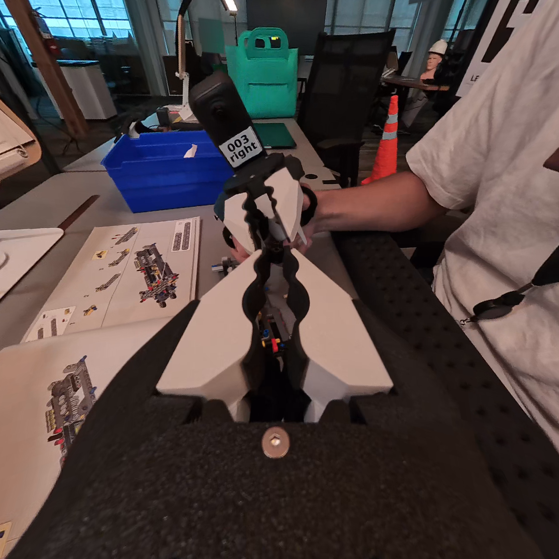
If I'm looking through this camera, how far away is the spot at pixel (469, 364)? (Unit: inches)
Approx. 9.3 in.

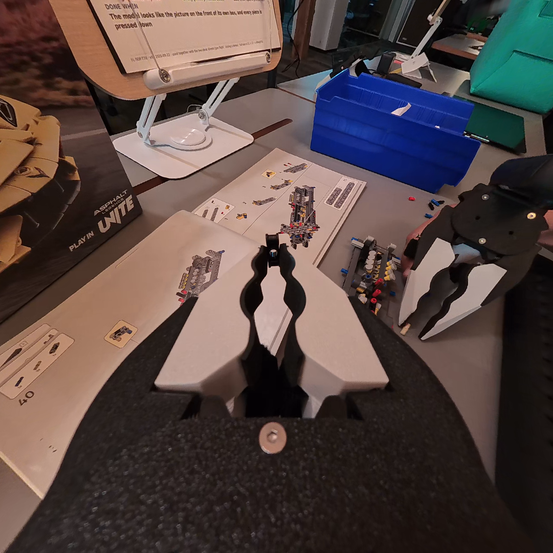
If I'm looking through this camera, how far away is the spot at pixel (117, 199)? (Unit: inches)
Approx. 10.9 in.

